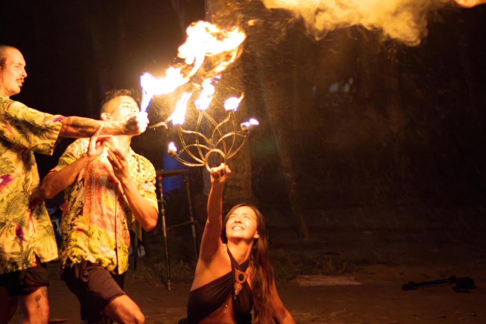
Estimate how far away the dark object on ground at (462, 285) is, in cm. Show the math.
Edge pixels: (452, 287), (476, 287)
True size ≈ 25.8 cm
Apparent size = 476 - 452 = 24 px
Focal length ≈ 640 px
Depth = focal length × true size / apparent size = 640 × 25.8 / 24 = 688.0 cm
